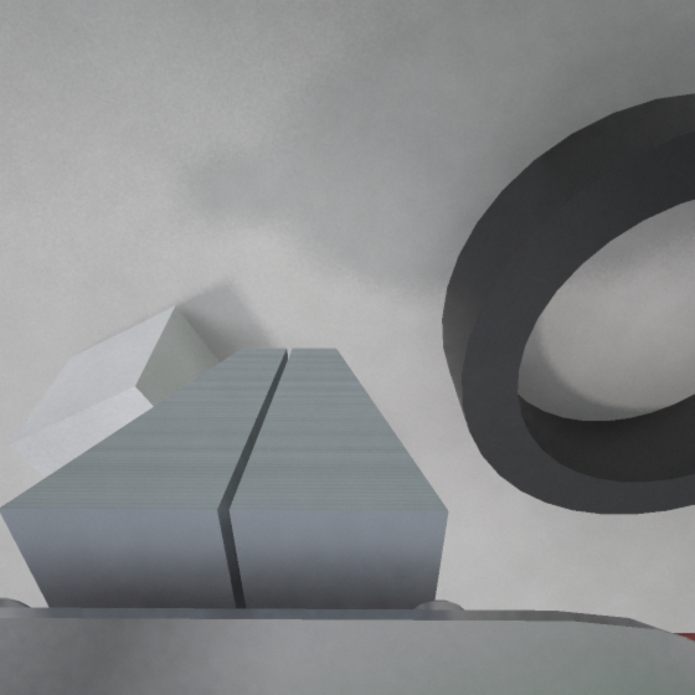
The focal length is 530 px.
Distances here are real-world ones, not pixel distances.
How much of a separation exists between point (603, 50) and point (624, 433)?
10.0 centimetres

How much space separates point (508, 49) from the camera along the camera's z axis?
0.104 m

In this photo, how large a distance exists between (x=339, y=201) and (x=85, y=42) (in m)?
0.057

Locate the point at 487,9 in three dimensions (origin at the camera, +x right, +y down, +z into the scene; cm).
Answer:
(2.6, -6.4, 10.1)

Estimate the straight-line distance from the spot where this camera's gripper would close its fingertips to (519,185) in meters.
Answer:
0.066

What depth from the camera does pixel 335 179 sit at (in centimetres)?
11.7

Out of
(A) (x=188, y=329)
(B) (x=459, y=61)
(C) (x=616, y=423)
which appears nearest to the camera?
(B) (x=459, y=61)

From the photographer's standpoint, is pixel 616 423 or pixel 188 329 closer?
pixel 188 329

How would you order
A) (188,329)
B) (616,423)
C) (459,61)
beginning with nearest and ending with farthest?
1. (459,61)
2. (188,329)
3. (616,423)

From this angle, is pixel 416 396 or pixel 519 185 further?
pixel 416 396

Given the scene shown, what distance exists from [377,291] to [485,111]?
0.152 feet

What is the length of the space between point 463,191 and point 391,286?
2.8cm

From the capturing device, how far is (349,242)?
0.125 m

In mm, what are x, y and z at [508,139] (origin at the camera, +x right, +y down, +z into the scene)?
(34, -44, 113)

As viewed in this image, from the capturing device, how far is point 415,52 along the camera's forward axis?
0.104 metres

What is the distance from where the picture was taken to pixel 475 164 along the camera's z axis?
0.381 feet

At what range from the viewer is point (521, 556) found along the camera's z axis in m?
0.192

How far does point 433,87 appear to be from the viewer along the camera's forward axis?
0.108m

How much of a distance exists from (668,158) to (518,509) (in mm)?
122

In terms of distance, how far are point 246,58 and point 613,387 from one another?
0.413 feet

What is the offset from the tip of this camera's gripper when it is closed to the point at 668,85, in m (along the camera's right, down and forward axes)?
(0.075, -0.060, 0.014)

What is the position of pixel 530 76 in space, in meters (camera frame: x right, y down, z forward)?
(0.037, -0.054, 0.107)

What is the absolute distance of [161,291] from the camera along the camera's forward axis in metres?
0.130

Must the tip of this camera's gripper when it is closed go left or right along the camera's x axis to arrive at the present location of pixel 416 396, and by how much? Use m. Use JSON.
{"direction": "right", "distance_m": 0.029}

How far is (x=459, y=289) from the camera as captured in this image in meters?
0.123

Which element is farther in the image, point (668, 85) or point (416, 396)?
point (416, 396)
